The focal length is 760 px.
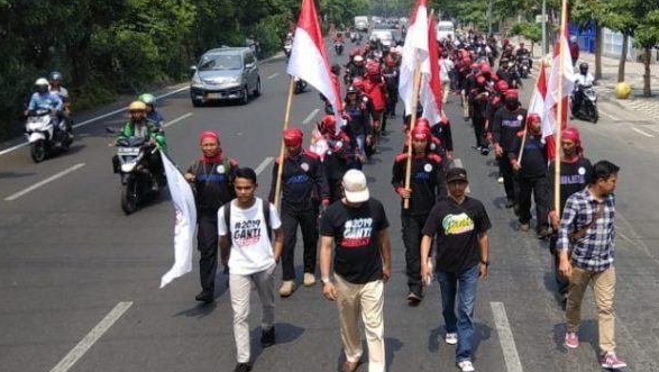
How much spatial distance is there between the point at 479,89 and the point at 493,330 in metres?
9.91

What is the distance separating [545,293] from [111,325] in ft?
14.0

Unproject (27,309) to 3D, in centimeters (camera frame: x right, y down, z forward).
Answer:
(-295, 121, 742)

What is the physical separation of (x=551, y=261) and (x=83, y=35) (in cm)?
1939

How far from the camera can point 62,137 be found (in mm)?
15673

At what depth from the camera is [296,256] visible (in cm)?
909

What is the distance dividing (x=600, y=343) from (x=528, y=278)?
222 cm

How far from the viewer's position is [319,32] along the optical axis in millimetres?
8745

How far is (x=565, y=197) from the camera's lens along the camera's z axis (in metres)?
7.81

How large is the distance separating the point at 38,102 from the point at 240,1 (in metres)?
33.4

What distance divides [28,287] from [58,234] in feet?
6.59

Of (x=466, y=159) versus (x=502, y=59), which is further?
(x=502, y=59)

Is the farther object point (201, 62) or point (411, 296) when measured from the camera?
point (201, 62)

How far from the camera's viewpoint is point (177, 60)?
33.7 m

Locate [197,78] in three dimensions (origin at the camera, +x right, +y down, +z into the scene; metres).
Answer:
(-4.18, -3.40, 23.98)

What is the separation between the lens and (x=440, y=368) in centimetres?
600

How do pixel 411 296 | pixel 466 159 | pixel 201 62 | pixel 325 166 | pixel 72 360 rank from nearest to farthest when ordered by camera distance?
pixel 72 360, pixel 411 296, pixel 325 166, pixel 466 159, pixel 201 62

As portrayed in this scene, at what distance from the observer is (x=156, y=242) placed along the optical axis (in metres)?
9.62

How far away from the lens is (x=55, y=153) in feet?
51.9

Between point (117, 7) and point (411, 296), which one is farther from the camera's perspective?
point (117, 7)

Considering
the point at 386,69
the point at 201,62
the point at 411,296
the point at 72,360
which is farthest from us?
the point at 201,62

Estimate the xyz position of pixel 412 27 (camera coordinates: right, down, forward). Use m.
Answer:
(1.03, -1.95, 9.33)

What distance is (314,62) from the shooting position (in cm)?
874
